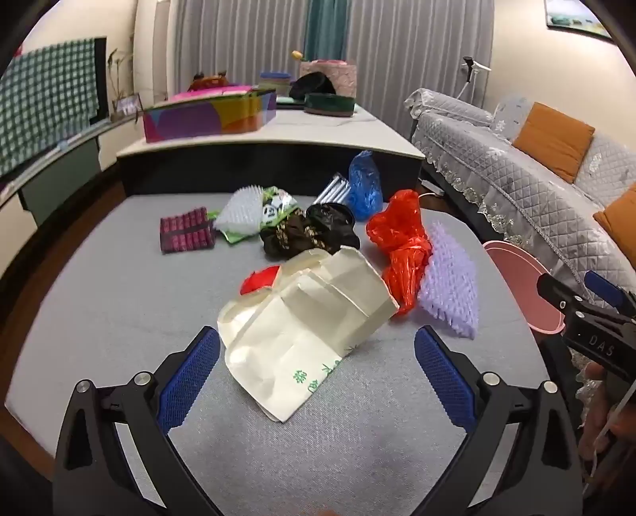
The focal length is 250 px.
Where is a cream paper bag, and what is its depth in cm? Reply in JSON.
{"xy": [286, 335], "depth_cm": 19.4}
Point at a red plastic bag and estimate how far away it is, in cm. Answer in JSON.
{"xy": [396, 230], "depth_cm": 26.7}
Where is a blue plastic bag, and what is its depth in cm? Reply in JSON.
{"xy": [365, 196], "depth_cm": 35.4}
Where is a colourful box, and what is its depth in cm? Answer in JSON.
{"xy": [219, 112], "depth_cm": 33.8}
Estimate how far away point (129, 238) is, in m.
0.298
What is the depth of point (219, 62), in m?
1.477
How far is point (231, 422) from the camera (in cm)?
15.0
